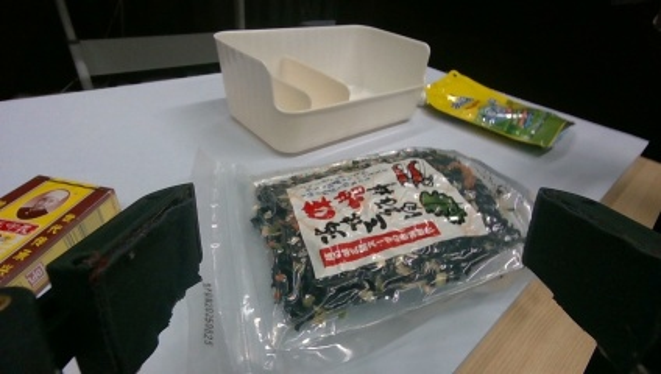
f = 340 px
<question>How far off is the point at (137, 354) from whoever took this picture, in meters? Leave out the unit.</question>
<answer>0.062</answer>
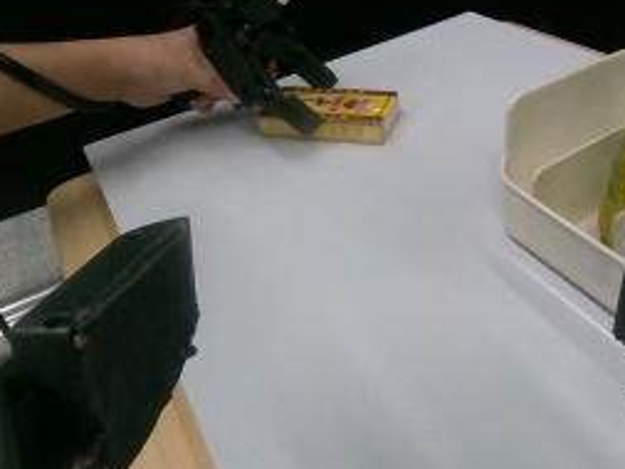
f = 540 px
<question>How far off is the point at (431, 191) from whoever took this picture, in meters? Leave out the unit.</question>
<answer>0.410</answer>
